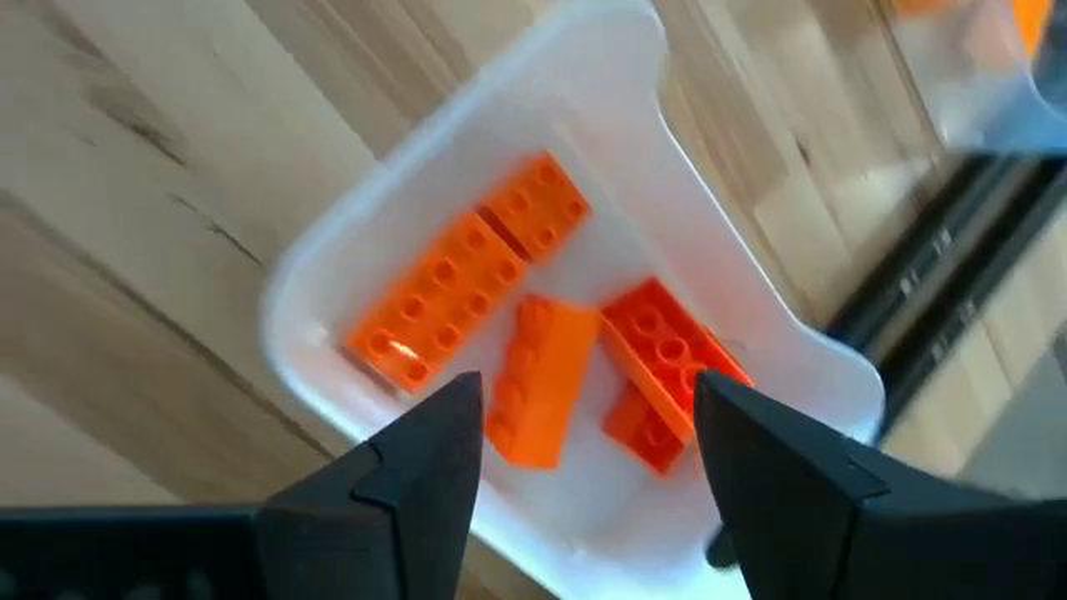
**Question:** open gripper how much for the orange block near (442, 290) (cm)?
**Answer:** approx. 3.1 cm

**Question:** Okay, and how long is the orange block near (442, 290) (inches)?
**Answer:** approx. 2.5 in

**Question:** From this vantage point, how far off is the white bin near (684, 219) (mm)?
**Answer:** approx. 241 mm

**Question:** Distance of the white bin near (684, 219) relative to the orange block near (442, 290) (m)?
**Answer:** approx. 0.115 m

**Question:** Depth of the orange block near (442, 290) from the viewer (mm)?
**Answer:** approx. 190 mm

